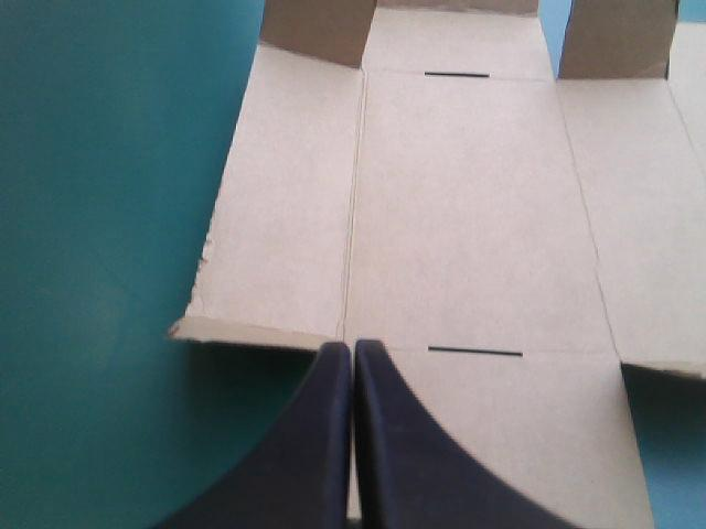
Camera-to-box at pixel (463, 209) range? Around 39.7 cm.
Point (512, 207) is how far from the box at pixel (463, 209)? Around 3.6 cm.
i need the depth for point (512, 207) Around 39.9 cm.
is point (444, 291) closer than 54 cm to the camera
Reply YES or NO. YES.
Verify: point (115, 94) has smaller depth from the camera than point (74, 485). Reply YES or NO. NO.
Depth to point (552, 203), please. Around 40.1 cm.
